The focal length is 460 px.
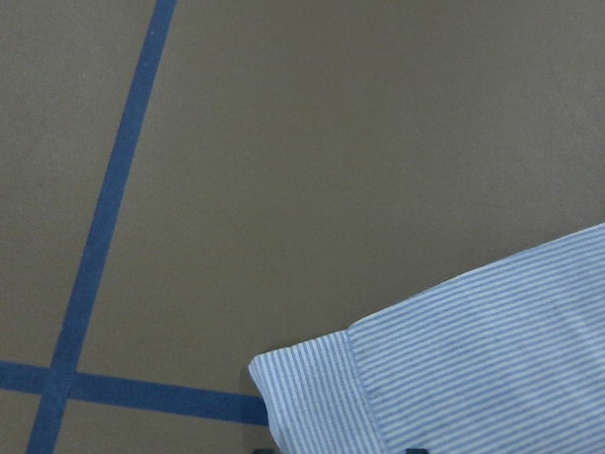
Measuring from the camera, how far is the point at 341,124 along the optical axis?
218 millimetres

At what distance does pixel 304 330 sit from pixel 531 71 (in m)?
0.174

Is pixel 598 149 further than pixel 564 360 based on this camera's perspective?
Yes

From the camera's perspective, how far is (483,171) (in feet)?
0.699

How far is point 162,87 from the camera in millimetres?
222

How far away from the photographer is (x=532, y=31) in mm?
240

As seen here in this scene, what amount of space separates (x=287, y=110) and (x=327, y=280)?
85 millimetres

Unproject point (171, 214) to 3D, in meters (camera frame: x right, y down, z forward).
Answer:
(-0.057, -0.005, 0.201)

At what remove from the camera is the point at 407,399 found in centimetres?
17.5

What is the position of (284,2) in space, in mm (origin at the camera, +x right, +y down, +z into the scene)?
(-9, -118, 241)

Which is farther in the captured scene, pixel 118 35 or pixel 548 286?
pixel 118 35

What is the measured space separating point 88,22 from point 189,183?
0.344 ft

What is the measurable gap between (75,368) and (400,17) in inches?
8.85

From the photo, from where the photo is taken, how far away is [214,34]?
23.3 centimetres

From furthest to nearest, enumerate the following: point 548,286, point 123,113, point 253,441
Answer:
point 123,113 → point 548,286 → point 253,441

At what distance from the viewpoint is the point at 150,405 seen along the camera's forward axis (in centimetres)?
17.6

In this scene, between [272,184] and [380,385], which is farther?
[272,184]

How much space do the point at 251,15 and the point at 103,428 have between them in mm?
202

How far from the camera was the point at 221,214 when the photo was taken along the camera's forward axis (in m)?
0.202

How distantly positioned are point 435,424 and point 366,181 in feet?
0.343

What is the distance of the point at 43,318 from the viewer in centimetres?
18.6

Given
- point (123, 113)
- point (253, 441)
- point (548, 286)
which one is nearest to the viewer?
point (253, 441)

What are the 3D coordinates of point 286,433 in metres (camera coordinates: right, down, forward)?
(-0.006, 0.075, 0.167)
